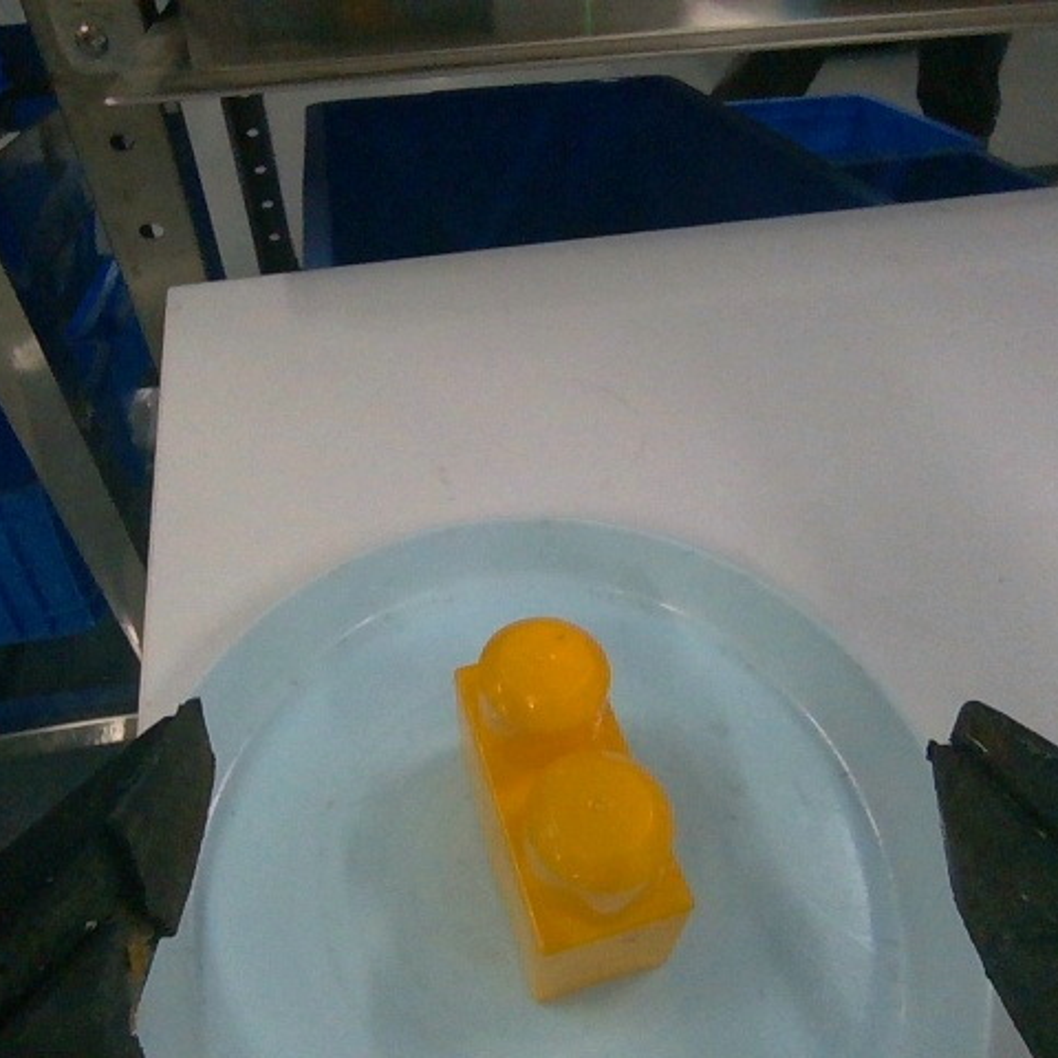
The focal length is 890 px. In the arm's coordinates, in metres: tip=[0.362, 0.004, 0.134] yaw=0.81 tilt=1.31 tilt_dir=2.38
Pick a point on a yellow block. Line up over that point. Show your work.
Yellow block: pixel (578, 821)
Spot straight below the gripper: (551, 985)
Offset right in the picture ≈ 0.005 m
Offset up in the picture ≈ 0.019 m
Picture right, in the arm's axes = (cos(yaw), sin(yaw)) = (cos(0.81), sin(0.81)) = (0.689, 0.724)
Picture up, in the arm's axes = (-sin(yaw), cos(yaw)) = (-0.724, 0.689)
Move = offset right · picture right + offset up · picture up = 0.005 · (0.689, 0.724) + 0.019 · (-0.724, 0.689) = (-0.010, 0.017) m
Goal = tip + move = (0.362, 0.004) + (-0.010, 0.017) = (0.352, 0.021) m
Length of the move = √((-0.010)² + 0.017²) = 0.01972 m
Already lined up (within 0.02 m)? 0.01972 < 0.02, so yes
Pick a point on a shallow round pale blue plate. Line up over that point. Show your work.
Shallow round pale blue plate: pixel (344, 931)
Spot straight below the gripper: (551, 985)
Offset right in the picture ≈ -0.042 m
Offset up in the picture ≈ 0.022 m
Picture right, in the arm's axes = (cos(yaw), sin(yaw)) = (cos(0.81), sin(0.81)) = (0.689, 0.724)
Picture up, in the arm's axes = (-sin(yaw), cos(yaw)) = (-0.724, 0.689)
Move = offset right · picture right + offset up · picture up = -0.042 · (0.689, 0.724) + 0.022 · (-0.724, 0.689) = (-0.045, -0.015) m
Goal = tip + move = (0.362, 0.004) + (-0.045, -0.015) = (0.317, -0.011) m
Length of the move = √((-0.045)² + (-0.015)²) = 0.047 m
Already lined up (within 0.02 m)? 0.047 ≥ 0.02, so no
